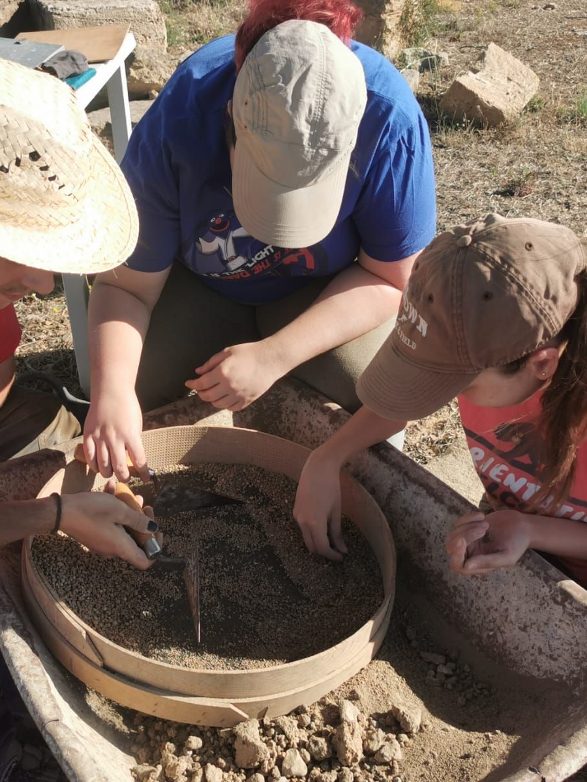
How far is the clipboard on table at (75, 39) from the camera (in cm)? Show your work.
Opposite edges: (16, 38), (129, 29)
Actual size: about 38.9 cm
Size in pixels = sqrt((129 - 16)^2 + (38 - 29)^2) = 113 px
Focal length: about 820 px
Depth = focal length * actual size / size in pixels = 820 * 38.9 / 113 = 282.3 cm
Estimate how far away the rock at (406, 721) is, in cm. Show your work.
Opposite edges: (390, 713), (422, 713)
Actual size: about 5.8 cm
Size in pixels = 422 - 390 = 32 px
Depth = focal length * actual size / size in pixels = 820 * 5.8 / 32 = 148.6 cm
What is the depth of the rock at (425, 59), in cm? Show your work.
Opposite edges: (399, 56), (447, 64)
Actual size: about 33.9 cm
Size in pixels = sqrt((447 - 399)^2 + (64 - 56)^2) = 49 px
Depth = focal length * actual size / size in pixels = 820 * 33.9 / 49 = 567.3 cm
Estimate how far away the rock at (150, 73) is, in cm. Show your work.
Opposite edges: (137, 47), (137, 99)
Actual size: about 29.5 cm
Size in pixels = 99 - 47 = 52 px
Depth = focal length * actual size / size in pixels = 820 * 29.5 / 52 = 465.2 cm
